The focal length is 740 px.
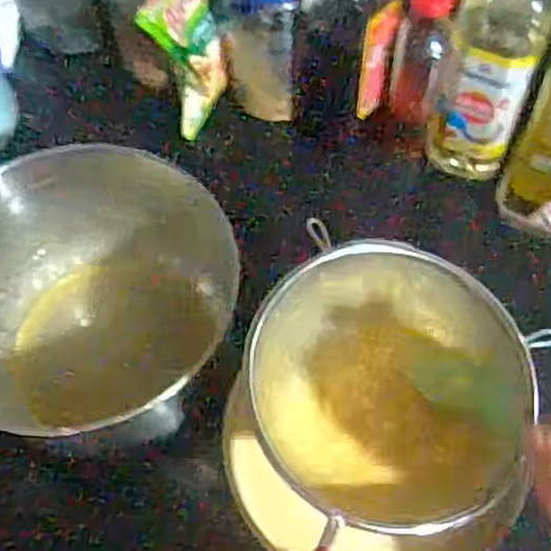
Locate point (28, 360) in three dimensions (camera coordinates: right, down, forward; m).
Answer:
(-0.212, 0.073, 0.663)

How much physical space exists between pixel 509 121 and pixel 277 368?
0.323m

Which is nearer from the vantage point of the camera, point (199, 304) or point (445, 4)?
point (445, 4)

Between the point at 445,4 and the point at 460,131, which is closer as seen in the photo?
the point at 445,4

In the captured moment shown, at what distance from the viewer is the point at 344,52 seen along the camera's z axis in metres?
0.709

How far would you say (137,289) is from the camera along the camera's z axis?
706 mm

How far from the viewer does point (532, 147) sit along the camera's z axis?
660mm

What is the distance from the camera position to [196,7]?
67.0 centimetres

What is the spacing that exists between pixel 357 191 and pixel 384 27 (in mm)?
186

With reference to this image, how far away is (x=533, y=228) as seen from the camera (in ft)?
2.201

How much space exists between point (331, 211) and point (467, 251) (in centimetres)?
14.4

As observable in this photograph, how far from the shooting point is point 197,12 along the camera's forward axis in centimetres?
67.3

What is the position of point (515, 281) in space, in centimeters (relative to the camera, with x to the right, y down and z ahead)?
(22.6, 0.6, 68.4)

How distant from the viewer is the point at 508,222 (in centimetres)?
68.6

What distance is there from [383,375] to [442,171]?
0.302 meters

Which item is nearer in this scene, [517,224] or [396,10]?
[396,10]

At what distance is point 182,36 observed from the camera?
2.200 ft

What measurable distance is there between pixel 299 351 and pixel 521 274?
0.296 m

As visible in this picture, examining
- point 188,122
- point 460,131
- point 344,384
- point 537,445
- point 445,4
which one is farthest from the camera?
point 188,122

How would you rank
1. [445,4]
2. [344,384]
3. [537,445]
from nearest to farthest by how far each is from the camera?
1. [537,445]
2. [344,384]
3. [445,4]

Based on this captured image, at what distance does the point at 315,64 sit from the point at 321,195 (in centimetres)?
13.0

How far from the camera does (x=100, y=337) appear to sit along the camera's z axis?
2.280 ft

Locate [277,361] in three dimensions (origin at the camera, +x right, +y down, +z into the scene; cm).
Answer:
(0.2, 5.6, 48.1)
